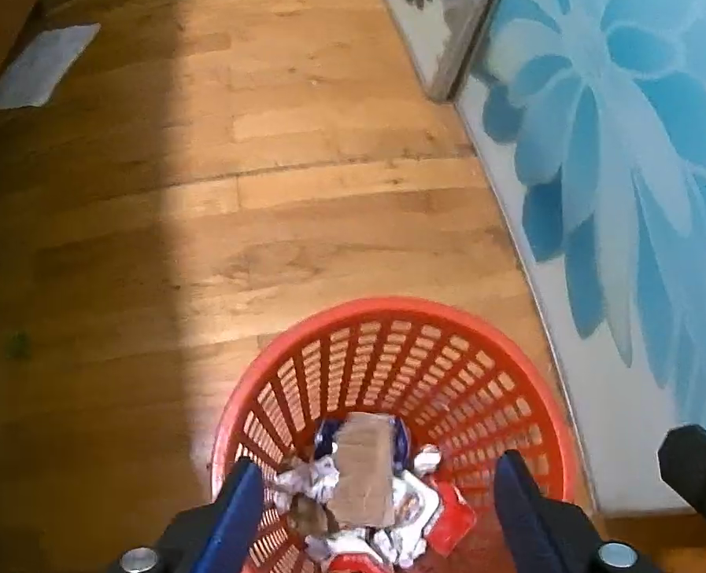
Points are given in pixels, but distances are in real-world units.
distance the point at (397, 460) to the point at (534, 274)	34.7 cm
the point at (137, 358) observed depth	57.8 cm
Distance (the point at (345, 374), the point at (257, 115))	51.3 cm
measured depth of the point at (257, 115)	77.5 cm
